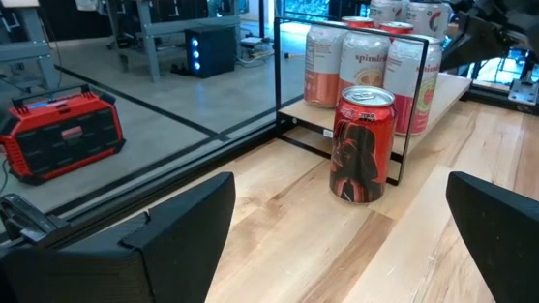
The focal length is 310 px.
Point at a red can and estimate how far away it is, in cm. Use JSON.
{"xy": [364, 125], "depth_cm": 30.5}
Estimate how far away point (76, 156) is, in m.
1.678
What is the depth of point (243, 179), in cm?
37.6
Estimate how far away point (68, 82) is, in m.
2.848
